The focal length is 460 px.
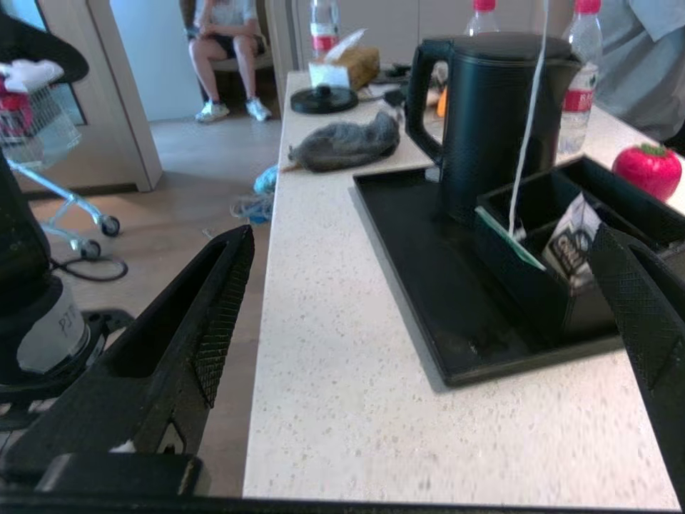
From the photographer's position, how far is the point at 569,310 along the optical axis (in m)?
0.33

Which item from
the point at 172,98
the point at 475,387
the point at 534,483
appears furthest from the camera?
the point at 172,98

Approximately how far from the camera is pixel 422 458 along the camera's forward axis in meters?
0.30

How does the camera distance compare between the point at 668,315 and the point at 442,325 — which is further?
the point at 442,325

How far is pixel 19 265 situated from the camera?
408 millimetres

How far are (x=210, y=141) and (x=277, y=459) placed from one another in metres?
3.42

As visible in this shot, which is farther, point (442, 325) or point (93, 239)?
point (93, 239)

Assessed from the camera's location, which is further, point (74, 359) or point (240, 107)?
point (240, 107)

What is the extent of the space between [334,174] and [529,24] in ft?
5.97

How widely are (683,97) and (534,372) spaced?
3.469ft

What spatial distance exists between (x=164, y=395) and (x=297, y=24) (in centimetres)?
238.2

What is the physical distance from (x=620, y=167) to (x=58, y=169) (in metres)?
2.88

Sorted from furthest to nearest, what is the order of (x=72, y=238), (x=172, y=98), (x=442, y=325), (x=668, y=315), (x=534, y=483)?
1. (x=172, y=98)
2. (x=72, y=238)
3. (x=442, y=325)
4. (x=534, y=483)
5. (x=668, y=315)

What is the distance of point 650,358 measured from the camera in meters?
0.09

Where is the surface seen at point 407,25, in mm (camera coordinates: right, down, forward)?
(296, -1035, 2039)

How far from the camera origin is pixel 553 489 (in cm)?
27.5

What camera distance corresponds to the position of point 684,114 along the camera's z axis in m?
1.05

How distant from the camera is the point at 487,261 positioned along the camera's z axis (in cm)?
45.6

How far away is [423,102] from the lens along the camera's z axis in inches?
22.60

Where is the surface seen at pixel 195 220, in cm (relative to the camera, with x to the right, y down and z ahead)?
(-74.8, -19.1, 247.2)

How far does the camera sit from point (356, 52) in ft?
3.36

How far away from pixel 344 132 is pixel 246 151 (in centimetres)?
258.7

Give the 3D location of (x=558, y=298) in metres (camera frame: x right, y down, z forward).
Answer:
(0.166, 0.032, 0.340)
